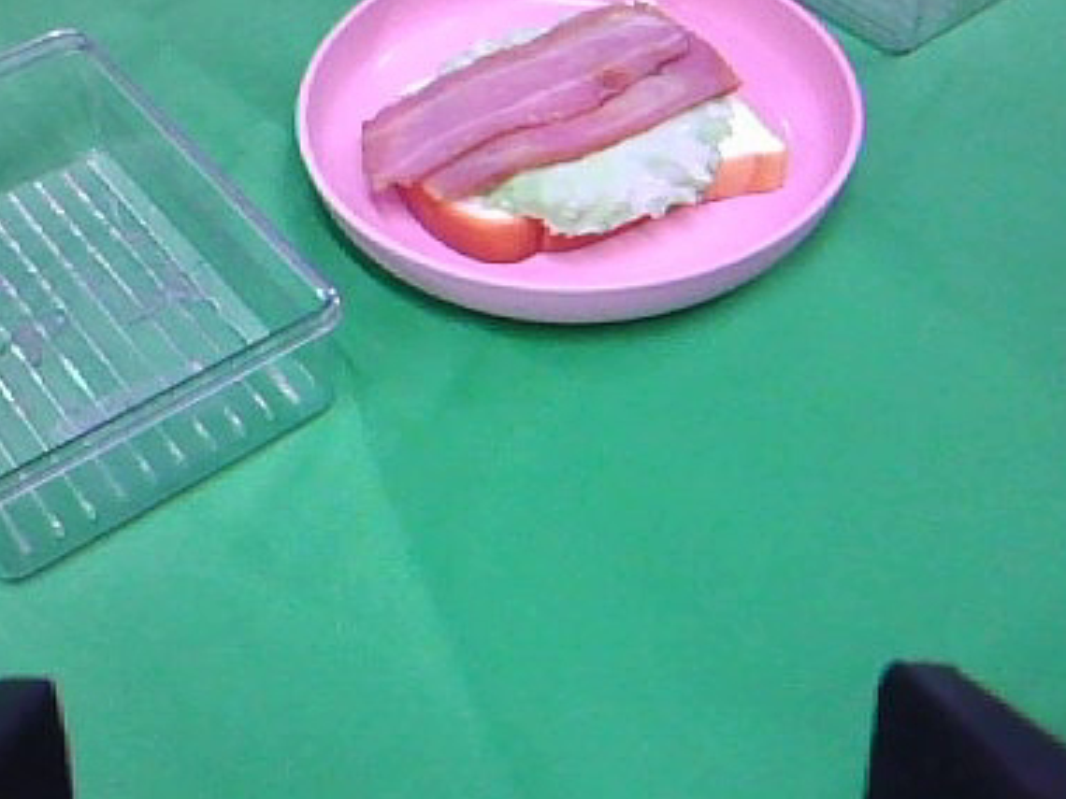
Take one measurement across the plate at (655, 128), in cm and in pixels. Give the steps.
Real span ~ 20.8 cm
Edges: (298, 128), (862, 128)
Span in pixels = 862 - 298 = 564 px
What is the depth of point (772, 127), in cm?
53.4
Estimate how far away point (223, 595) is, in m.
0.42
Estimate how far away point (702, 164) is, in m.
0.51
